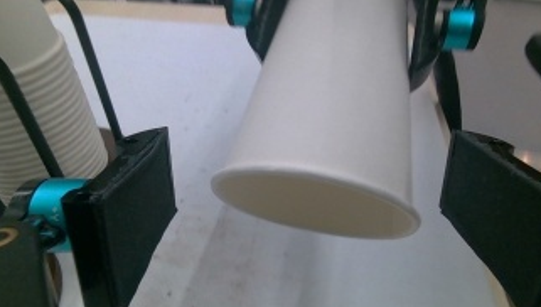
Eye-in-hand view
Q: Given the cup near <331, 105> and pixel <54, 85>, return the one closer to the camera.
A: The cup near <331, 105> and pixel <54, 85> differ in depth, and the closer of them is the cup near <331, 105>.
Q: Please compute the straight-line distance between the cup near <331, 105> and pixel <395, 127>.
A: distance from the cup near <331, 105> to pixel <395, 127> is roughly 0.022 metres
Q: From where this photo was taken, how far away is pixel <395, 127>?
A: In camera coordinates, pixel <395, 127> has a depth of 0.113 metres.
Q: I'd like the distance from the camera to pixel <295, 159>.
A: The camera is separated from pixel <295, 159> by 0.099 metres.
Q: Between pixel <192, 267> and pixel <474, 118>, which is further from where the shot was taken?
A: Of pixel <474, 118> and pixel <192, 267>, the one sitting further away is pixel <474, 118>.
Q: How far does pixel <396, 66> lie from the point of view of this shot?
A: The camera depth at pixel <396, 66> is 0.128 metres.
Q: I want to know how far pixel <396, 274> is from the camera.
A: Pixel <396, 274> sits 0.218 metres from the camera.
